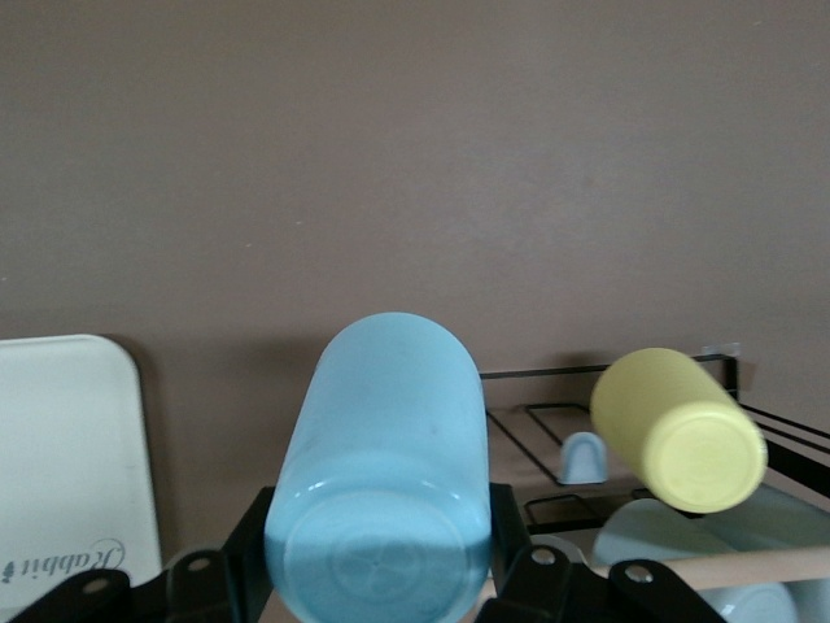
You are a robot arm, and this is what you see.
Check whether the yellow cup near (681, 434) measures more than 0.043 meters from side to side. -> Yes.
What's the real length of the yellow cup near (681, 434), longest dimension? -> ~0.096 meters.
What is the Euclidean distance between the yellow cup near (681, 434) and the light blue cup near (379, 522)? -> ~0.178 meters.
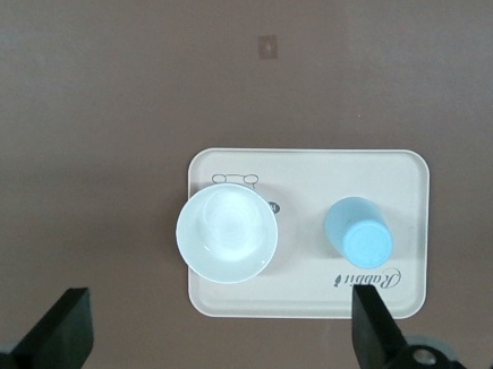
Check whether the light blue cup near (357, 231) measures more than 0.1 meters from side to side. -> No.
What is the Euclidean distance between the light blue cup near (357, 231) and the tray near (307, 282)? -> ~0.132 meters.
